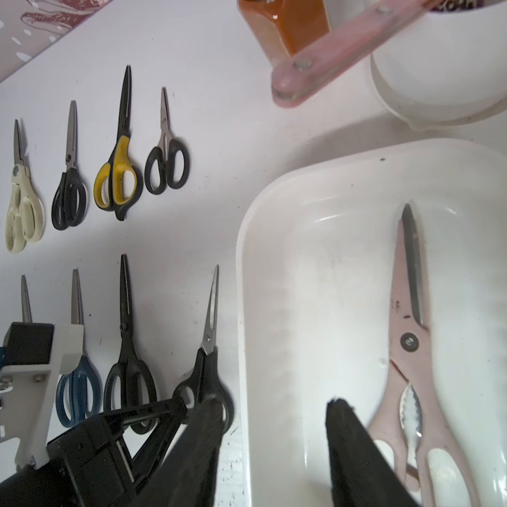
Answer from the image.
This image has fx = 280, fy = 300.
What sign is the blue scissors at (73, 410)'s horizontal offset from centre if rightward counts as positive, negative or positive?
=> Negative
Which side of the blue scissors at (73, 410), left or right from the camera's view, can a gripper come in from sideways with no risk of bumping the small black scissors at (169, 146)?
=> Left
